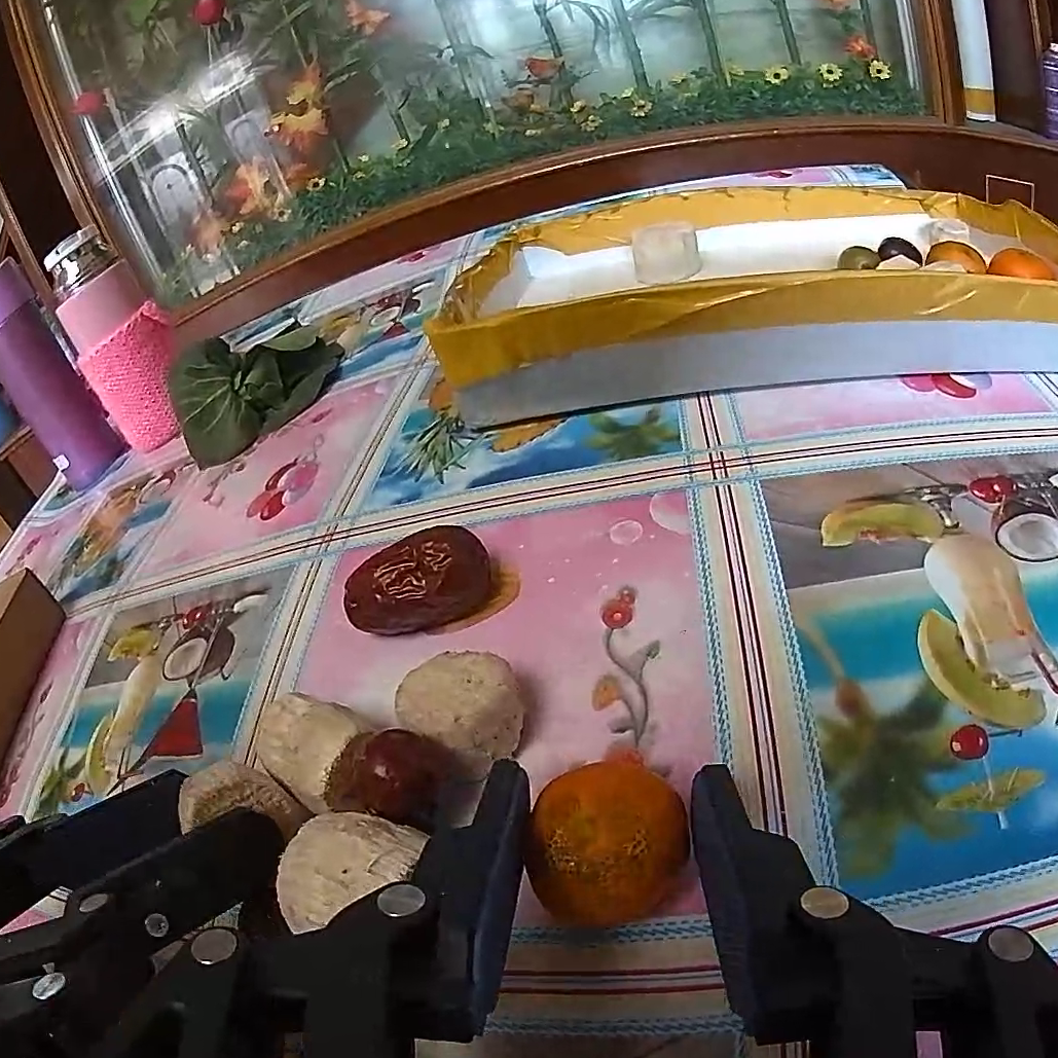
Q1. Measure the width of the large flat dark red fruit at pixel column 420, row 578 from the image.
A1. Roughly 2.7cm.

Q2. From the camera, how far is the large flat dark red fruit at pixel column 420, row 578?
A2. Roughly 16.7cm.

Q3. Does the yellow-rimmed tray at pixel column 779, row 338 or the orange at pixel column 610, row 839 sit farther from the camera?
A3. The yellow-rimmed tray.

